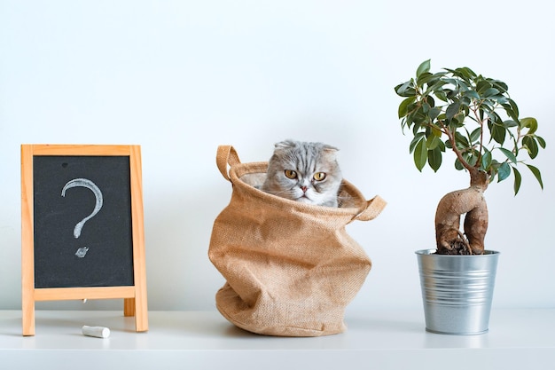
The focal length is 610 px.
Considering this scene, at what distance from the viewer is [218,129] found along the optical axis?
1682 mm

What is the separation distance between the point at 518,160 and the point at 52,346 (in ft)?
4.19

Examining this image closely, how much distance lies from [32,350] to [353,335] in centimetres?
63

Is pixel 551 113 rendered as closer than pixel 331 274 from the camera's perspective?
No

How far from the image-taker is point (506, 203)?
5.58 ft

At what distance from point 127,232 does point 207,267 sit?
1.25 ft

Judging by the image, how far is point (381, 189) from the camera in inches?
66.7

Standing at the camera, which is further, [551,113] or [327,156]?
[551,113]

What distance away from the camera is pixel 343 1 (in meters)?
1.70

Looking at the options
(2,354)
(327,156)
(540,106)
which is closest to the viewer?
(2,354)

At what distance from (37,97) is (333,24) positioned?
2.75ft

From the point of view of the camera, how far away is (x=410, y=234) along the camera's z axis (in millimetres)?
1699

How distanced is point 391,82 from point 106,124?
2.61 ft

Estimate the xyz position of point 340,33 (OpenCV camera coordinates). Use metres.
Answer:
(0.17, -0.42, 1.70)

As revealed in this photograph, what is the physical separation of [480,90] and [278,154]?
464 mm

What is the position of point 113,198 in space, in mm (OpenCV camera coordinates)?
(-367, 30, 1357)

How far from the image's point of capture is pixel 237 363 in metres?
1.12

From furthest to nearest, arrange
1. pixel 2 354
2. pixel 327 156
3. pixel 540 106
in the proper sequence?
pixel 540 106, pixel 327 156, pixel 2 354

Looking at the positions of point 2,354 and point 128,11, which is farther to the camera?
point 128,11

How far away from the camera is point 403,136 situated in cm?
171

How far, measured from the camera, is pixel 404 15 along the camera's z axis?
5.59 feet

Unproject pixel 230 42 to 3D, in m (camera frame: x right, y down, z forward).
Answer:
(-0.13, -0.39, 1.68)

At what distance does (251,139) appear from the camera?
1687mm
